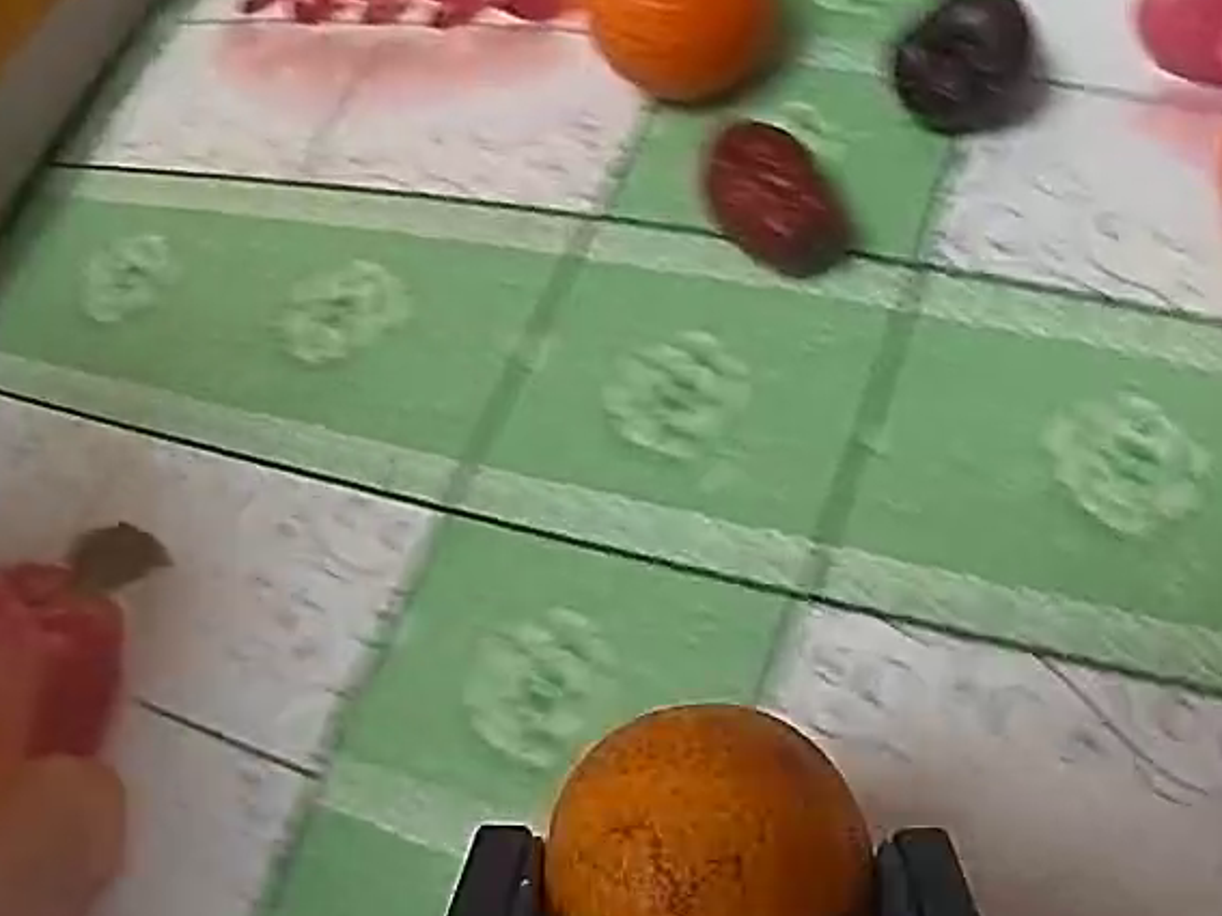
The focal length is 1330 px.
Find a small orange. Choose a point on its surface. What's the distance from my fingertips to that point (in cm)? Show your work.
Where the fingertips would meet: at (705, 887), depth: about 12.9 cm
Small orange: at (710, 897), depth: about 10.4 cm
Forward = object depth - fingertip depth = 10.4 - 12.9 = -2.5 cm
Right of the fingertips: about 0.0 cm
Down from the fingertips: about -0.6 cm
Straight-line distance = sqrt(forward^2 + right^2 + down^2) = sqrt((-2.5)^2 + 0.0^2 + (-0.6)^2) = 2.6 cm
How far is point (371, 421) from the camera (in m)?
0.211
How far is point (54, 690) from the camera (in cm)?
19.8
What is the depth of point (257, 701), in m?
0.189
